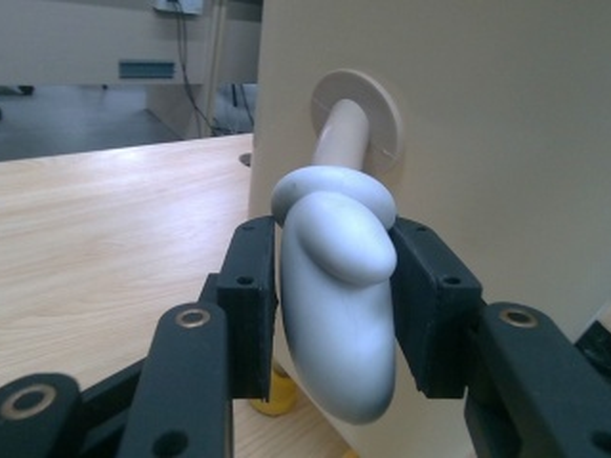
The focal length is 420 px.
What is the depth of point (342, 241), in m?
0.079
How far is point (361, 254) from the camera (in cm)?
7.9
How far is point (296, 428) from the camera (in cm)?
26.8
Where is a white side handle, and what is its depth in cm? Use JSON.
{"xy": [338, 287], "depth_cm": 8.1}
